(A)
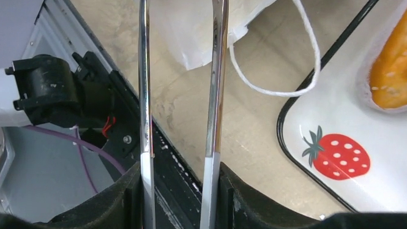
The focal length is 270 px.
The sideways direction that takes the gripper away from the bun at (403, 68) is left.
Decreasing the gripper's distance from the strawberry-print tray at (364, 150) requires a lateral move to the right.
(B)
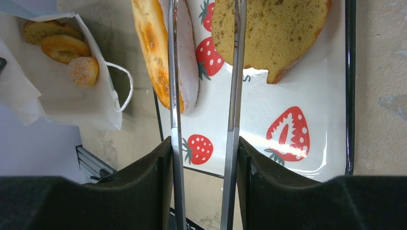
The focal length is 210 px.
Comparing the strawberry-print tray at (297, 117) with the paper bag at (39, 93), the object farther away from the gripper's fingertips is the paper bag.
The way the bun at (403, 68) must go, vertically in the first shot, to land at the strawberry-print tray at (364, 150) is down.
